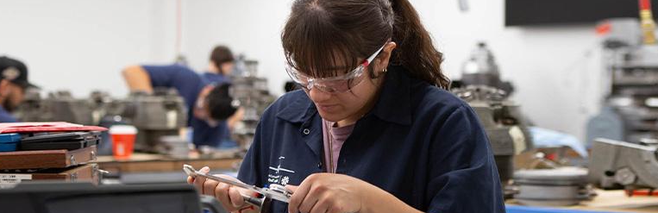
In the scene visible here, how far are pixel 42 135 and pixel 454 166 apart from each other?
797mm

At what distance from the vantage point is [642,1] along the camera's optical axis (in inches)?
142

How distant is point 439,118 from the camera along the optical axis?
1650 mm

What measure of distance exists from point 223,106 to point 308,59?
357 centimetres

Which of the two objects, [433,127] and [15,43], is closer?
[433,127]

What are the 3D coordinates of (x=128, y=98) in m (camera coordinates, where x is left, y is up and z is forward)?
(1.09, 0.04, 5.06)

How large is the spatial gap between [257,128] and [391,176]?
1.21 feet

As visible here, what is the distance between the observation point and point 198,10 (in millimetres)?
10201

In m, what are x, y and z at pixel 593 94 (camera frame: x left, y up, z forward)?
(-1.75, 0.08, 6.37)

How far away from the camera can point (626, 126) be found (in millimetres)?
5226

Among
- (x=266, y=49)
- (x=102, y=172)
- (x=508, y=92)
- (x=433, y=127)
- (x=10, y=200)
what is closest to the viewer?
(x=10, y=200)

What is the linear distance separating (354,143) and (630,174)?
1.31 m

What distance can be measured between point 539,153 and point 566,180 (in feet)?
1.91

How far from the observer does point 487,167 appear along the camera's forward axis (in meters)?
1.61

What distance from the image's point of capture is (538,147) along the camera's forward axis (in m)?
3.52

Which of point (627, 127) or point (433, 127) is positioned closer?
point (433, 127)

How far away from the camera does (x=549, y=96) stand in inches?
272

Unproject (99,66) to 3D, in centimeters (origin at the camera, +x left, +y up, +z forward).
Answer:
(247, 43, 1004)

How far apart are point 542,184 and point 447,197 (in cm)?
129

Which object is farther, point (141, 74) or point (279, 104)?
point (141, 74)

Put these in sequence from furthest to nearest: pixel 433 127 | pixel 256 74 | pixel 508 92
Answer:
pixel 508 92
pixel 256 74
pixel 433 127

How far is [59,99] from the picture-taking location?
4868 millimetres

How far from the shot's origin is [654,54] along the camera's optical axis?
5084 mm
